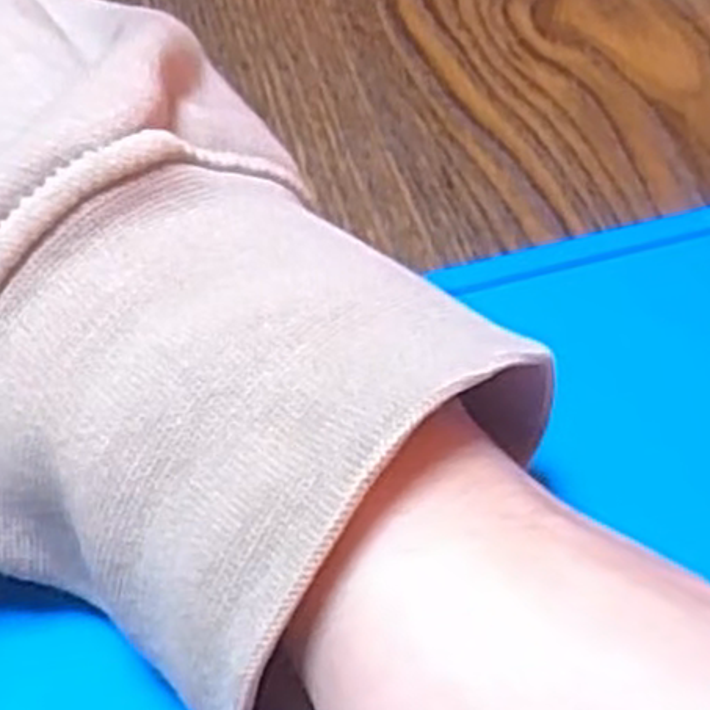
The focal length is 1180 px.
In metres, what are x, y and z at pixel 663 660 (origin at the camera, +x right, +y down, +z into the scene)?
(0.035, 0.034, 0.137)

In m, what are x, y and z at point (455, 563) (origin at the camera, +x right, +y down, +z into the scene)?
(0.012, 0.026, 0.150)

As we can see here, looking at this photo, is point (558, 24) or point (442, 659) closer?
point (442, 659)

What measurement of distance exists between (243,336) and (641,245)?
0.364 ft

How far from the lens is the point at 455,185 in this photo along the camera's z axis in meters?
0.25

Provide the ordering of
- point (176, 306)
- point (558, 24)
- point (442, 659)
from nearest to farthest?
point (442, 659)
point (176, 306)
point (558, 24)

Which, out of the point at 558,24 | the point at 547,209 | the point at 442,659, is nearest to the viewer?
the point at 442,659

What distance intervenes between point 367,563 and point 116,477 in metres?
0.04

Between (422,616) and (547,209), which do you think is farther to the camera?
(547,209)

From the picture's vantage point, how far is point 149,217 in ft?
0.57

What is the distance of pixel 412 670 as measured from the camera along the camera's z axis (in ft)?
0.47

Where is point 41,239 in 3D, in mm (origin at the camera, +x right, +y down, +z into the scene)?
(-45, -17, 166)

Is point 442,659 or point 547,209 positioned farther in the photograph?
point 547,209

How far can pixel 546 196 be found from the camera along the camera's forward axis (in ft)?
0.83

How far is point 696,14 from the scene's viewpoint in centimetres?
28.9

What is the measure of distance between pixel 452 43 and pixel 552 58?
0.080 feet

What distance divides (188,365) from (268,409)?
13mm

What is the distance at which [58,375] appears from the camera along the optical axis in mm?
163

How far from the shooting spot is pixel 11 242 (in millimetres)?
165

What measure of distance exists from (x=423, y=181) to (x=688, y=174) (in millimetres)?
58

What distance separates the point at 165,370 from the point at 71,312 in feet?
0.06

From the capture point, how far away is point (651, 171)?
257 millimetres

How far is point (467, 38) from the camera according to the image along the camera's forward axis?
282 mm
